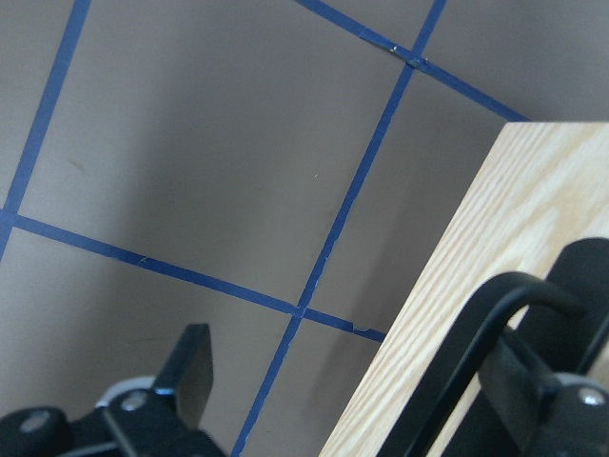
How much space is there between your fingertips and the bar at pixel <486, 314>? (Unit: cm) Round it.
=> Distance is 5cm.
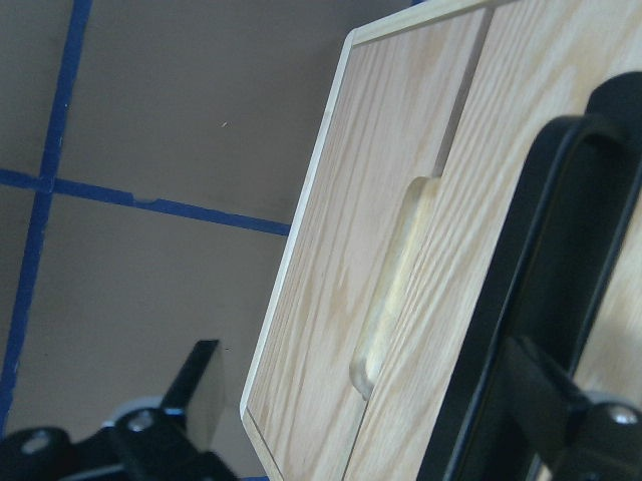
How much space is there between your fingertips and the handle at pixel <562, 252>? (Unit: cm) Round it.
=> Distance is 7cm.
